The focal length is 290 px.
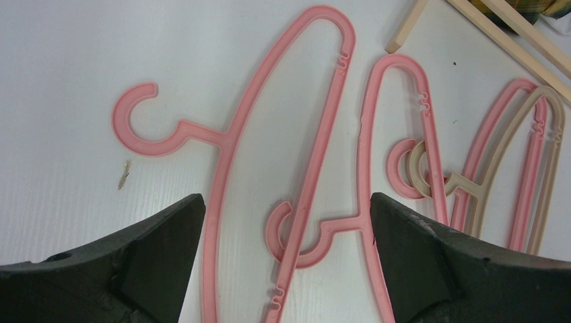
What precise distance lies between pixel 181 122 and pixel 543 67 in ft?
1.746

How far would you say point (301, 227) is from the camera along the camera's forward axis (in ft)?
1.069

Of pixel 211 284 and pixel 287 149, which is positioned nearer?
pixel 211 284

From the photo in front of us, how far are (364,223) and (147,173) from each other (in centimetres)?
24.8

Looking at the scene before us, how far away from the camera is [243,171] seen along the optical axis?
32.1 centimetres

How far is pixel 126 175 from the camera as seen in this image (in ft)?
0.953

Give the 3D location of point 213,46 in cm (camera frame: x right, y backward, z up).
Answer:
(-8.8, -33.1, 13.3)

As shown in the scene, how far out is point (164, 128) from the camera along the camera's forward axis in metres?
0.306

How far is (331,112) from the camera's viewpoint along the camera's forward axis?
0.354 meters

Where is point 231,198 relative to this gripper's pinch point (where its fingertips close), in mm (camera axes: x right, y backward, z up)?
(-61, -165, -20)

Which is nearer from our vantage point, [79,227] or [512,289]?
[512,289]

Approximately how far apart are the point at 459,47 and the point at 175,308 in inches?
19.02

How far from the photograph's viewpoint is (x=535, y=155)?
43.1cm

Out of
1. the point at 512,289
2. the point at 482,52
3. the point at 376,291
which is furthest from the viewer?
the point at 482,52

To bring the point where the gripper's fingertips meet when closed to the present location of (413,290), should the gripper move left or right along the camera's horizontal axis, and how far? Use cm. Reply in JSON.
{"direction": "right", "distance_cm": 4.4}

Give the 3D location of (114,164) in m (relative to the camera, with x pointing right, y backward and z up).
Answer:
(-0.176, -0.289, -0.002)

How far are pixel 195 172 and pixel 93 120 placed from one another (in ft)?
0.367

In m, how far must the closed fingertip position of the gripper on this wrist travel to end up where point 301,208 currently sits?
0.183

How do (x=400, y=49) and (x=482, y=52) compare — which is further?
(x=482, y=52)

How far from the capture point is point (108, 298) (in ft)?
0.232

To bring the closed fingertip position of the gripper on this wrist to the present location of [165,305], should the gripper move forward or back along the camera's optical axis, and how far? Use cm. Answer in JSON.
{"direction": "back", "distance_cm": 4.6}

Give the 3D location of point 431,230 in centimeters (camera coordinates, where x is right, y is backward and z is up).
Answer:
(4.6, -9.3, -2.2)

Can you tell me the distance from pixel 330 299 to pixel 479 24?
44.1cm

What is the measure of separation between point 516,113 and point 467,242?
0.452 meters

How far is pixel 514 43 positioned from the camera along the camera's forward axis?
1.424ft

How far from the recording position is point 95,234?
0.278m

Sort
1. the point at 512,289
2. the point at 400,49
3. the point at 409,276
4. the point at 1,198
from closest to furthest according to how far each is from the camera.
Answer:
1. the point at 512,289
2. the point at 409,276
3. the point at 1,198
4. the point at 400,49
